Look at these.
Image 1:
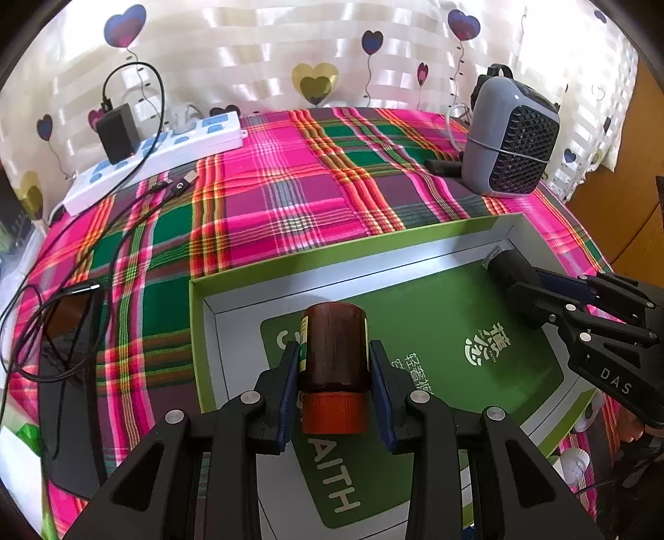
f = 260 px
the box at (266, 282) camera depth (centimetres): 13
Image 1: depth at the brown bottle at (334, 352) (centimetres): 10
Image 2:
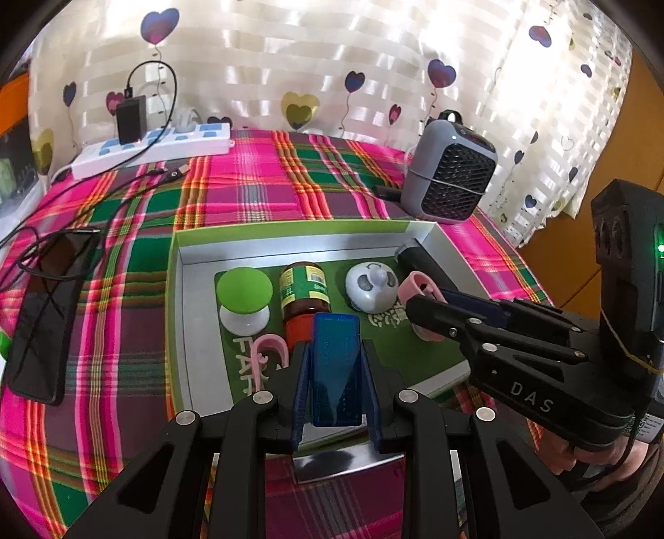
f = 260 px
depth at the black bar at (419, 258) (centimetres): 21
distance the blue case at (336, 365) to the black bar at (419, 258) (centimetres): 14
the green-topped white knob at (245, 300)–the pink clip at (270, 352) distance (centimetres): 4
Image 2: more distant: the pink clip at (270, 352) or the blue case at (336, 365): pink clip
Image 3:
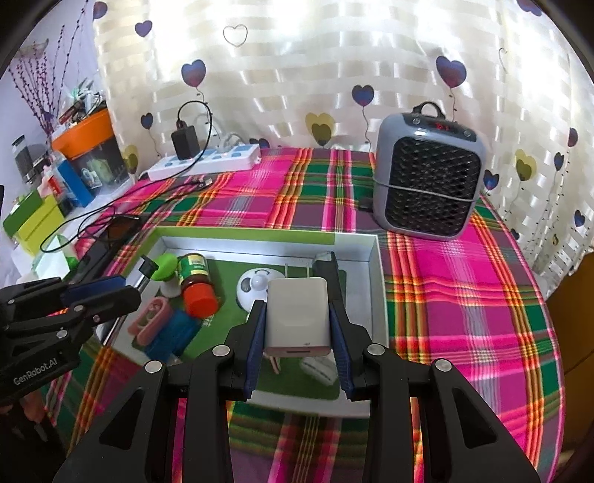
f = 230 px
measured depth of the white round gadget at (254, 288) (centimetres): 18
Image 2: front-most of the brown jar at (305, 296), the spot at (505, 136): brown jar at (305, 296)
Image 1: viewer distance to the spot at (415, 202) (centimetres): 21
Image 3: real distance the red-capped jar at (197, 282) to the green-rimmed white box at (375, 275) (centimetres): 15
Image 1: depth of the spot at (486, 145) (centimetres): 17
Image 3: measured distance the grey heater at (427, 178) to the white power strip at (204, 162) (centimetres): 37
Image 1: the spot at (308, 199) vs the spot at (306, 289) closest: spot at (306, 289)
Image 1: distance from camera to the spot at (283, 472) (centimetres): 9
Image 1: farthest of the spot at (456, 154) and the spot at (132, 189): spot at (456, 154)
